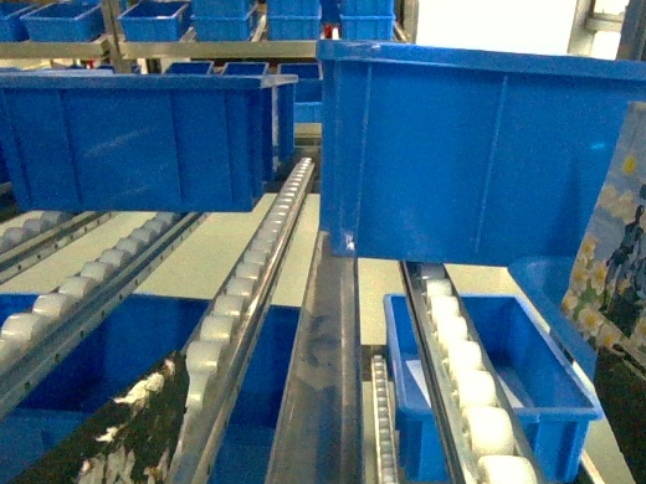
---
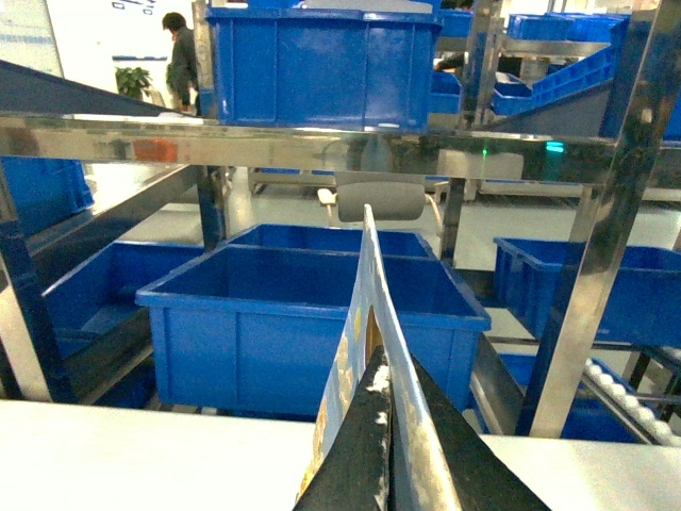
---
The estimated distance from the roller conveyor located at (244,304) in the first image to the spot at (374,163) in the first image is 15.4 centimeters.
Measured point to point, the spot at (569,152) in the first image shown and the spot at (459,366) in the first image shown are 19.6 centimeters apart.
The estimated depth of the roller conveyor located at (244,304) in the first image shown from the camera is 40.8 centimeters.
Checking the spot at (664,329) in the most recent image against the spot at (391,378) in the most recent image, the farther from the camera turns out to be the spot at (664,329) in the most recent image.
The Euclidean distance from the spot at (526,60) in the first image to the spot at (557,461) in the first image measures 74.6 centimeters.
